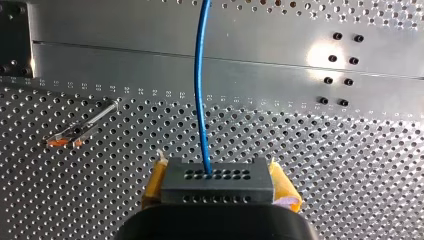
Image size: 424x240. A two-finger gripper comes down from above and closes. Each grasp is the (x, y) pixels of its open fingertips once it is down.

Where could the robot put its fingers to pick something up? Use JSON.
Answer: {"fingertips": [[62, 123], [91, 150]]}

